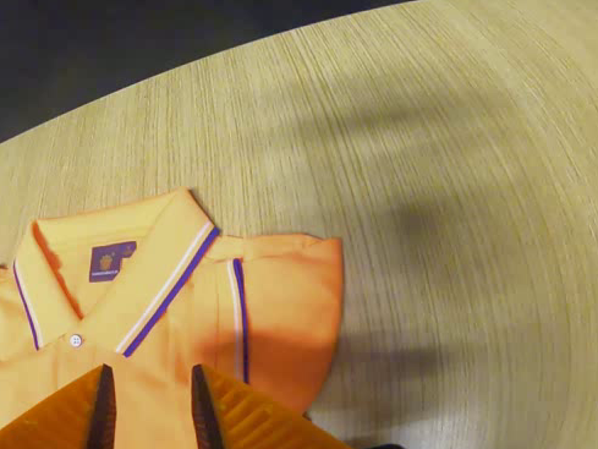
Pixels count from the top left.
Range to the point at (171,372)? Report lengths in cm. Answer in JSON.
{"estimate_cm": 20.7}

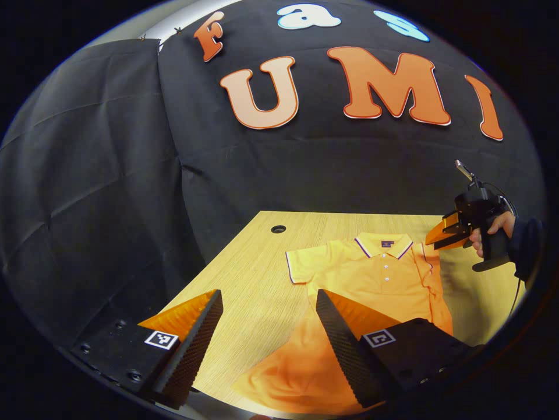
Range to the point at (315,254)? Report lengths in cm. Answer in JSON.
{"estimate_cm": 50.8}

